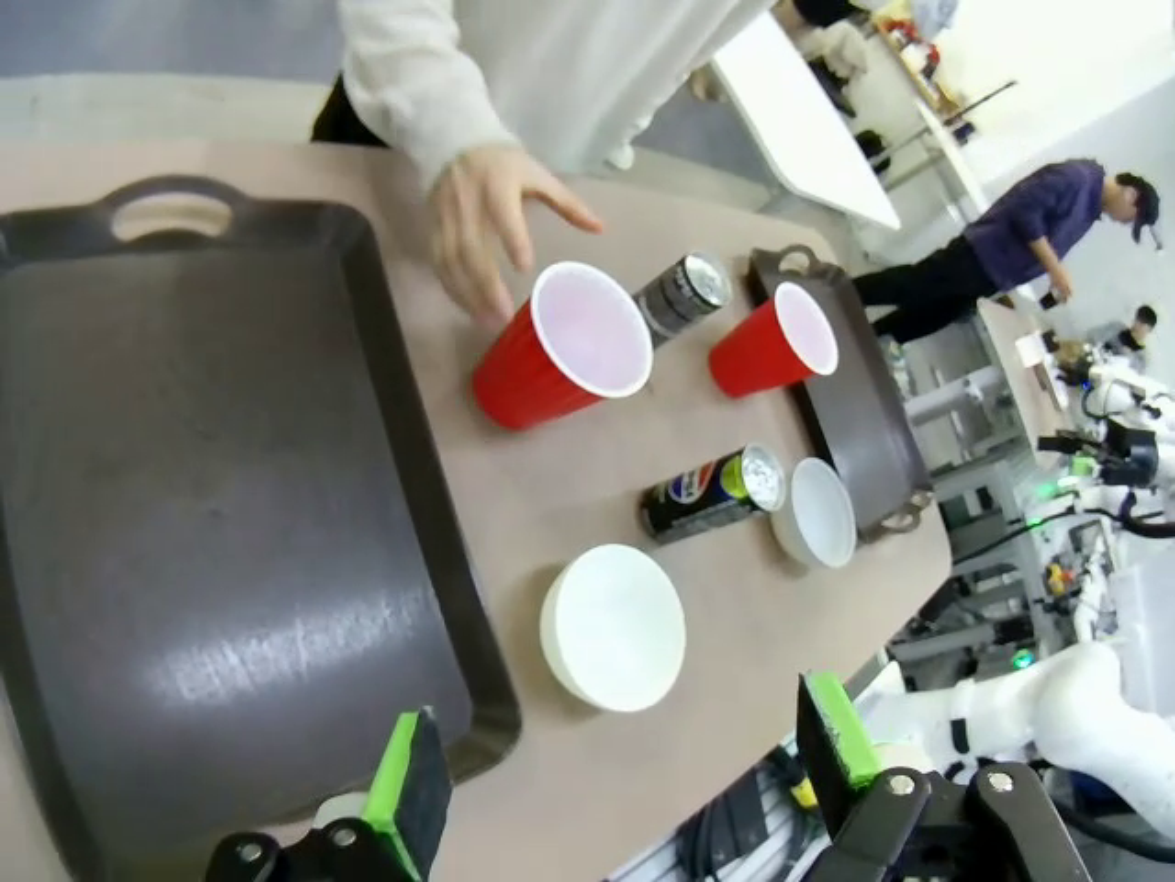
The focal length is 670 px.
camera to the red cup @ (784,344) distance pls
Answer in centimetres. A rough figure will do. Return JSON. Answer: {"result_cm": 59}
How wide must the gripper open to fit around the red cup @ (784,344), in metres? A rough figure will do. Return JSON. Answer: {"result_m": 0.08}
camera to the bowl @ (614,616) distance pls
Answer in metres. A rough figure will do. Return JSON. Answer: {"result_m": 0.44}
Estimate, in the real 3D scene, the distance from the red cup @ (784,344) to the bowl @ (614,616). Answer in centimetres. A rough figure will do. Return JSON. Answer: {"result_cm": 31}
